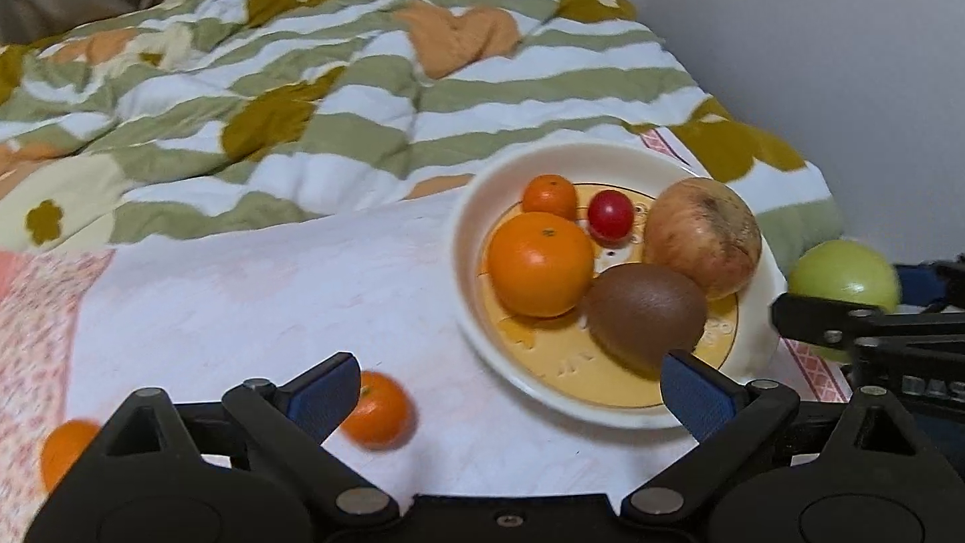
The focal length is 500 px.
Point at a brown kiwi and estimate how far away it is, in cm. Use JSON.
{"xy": [647, 313], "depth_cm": 23.7}
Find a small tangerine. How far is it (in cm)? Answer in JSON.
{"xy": [550, 196], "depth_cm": 29.8}
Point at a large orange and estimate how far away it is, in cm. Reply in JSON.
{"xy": [540, 263], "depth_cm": 25.0}
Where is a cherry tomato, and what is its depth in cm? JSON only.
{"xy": [610, 216], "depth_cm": 30.2}
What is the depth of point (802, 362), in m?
0.27
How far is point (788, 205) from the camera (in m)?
0.51
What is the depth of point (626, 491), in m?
0.22
